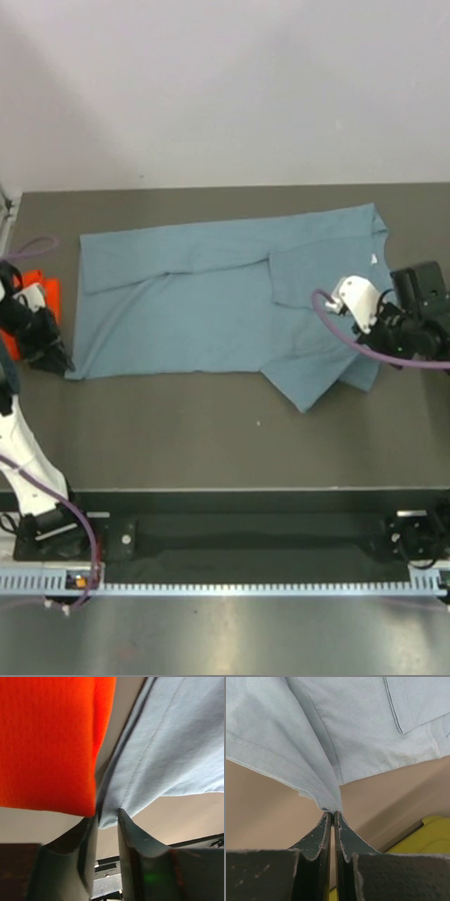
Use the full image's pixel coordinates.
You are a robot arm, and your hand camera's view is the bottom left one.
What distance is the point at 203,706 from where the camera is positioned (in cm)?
11.2

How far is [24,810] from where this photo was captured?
14.7 centimetres

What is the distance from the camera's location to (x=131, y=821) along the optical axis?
0.361ft

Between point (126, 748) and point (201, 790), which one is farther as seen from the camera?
point (201, 790)

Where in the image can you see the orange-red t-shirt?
[25,738]

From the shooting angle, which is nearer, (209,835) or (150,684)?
(150,684)

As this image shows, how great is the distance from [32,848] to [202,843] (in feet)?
2.109

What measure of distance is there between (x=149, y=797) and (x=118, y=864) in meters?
0.304

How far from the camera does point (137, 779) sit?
14.4cm

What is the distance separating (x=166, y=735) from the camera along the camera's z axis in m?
0.122

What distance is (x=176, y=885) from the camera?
3.0 centimetres

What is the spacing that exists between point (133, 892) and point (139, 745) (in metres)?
0.088

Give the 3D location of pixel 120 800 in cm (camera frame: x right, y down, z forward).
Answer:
(0.7, 1.0, 15.5)

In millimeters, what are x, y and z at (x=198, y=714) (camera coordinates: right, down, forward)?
(55, -47, 116)

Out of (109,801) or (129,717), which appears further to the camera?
(109,801)

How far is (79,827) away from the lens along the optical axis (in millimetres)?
101

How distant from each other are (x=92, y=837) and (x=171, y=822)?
24.0 cm

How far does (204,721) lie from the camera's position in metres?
0.120
